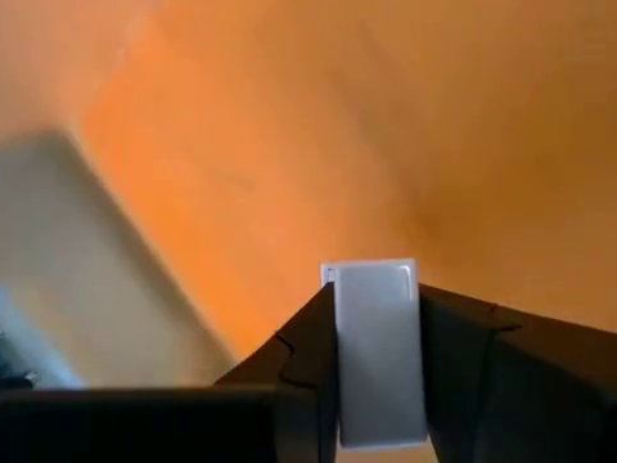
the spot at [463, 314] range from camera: 3 inches
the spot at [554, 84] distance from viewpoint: 4 inches
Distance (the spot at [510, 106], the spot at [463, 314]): 2 inches
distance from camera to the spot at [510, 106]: 4 inches
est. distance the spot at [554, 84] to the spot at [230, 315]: 8 inches
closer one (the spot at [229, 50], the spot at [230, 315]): the spot at [229, 50]
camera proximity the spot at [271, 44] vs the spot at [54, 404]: the spot at [54, 404]
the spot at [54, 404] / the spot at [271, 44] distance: 5 inches
